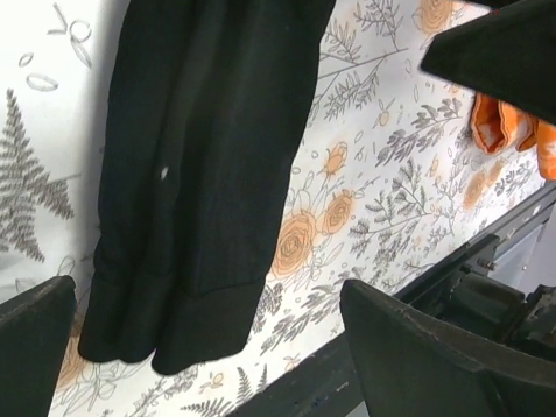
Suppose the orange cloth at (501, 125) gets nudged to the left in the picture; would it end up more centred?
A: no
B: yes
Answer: B
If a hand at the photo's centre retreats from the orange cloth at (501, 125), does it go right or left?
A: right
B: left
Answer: B
